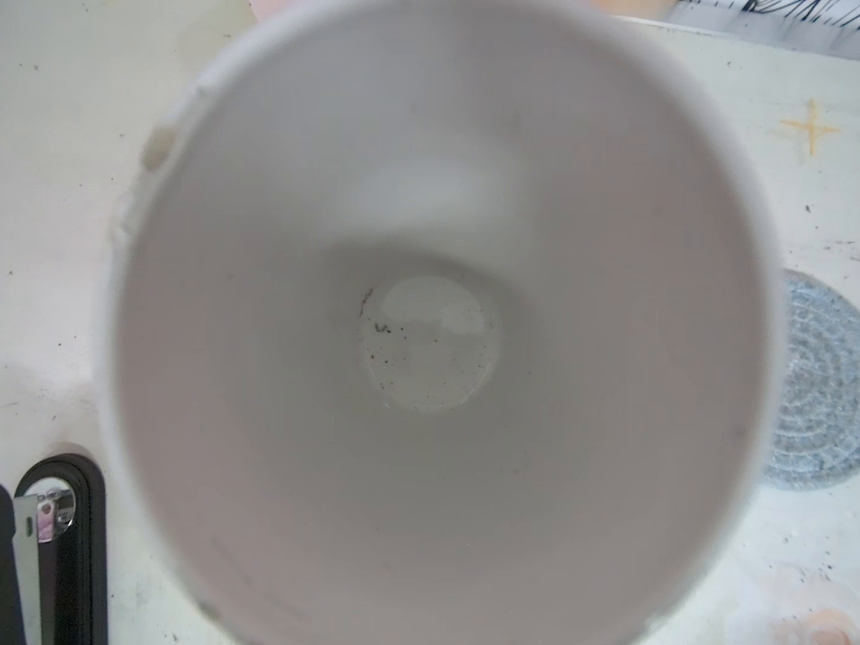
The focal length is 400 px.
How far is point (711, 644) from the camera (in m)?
0.195
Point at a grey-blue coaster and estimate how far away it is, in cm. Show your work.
Location: (838, 403)
Endpoints: (824, 486), (846, 300)
Apparent size = sqrt((846 - 824)^2 + (486 - 300)^2) = 187 px
Physical size ≈ 9.4 cm
Depth = focal length * physical size / apparent size = 400 * 9.4 / 187 = 20.1 cm
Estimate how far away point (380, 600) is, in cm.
6.5
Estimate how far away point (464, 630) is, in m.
0.061
